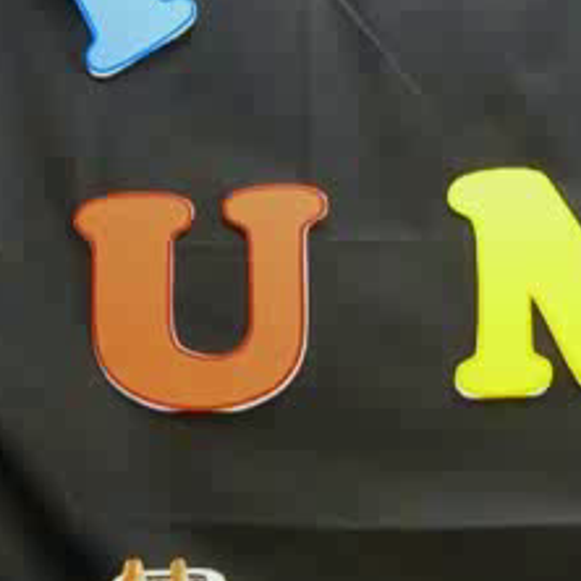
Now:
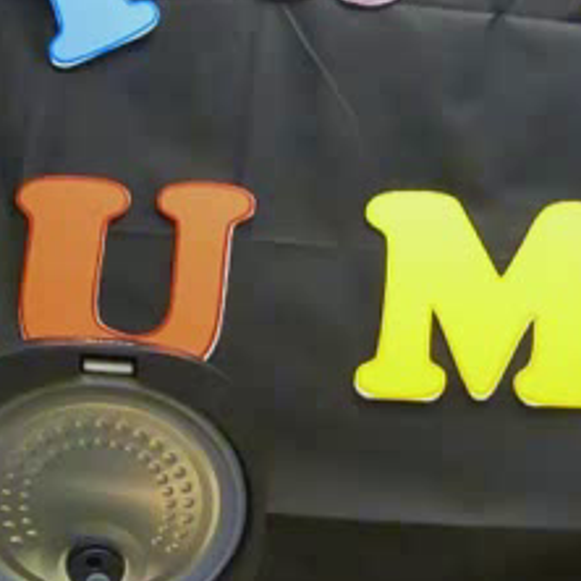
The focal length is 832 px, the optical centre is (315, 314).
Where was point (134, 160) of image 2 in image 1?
[193, 169]
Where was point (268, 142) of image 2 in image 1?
[333, 133]
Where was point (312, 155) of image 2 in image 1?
[382, 142]
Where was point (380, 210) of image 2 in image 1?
[463, 194]
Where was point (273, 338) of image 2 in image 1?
[364, 344]
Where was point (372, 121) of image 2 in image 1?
[442, 98]
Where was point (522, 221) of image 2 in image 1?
out of view
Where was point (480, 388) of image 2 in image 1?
out of view
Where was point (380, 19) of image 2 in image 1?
out of view
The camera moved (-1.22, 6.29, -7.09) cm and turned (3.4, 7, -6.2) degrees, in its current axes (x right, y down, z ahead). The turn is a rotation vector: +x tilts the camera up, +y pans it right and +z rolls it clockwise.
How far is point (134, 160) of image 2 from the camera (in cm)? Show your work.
In image 1: (193, 169)
Lens distortion: too large to triangulate
Estimated depth ≈ 106.4 cm
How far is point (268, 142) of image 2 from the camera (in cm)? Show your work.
In image 1: (333, 133)
Lens distortion: too large to triangulate
Estimated depth ≈ 106.6 cm
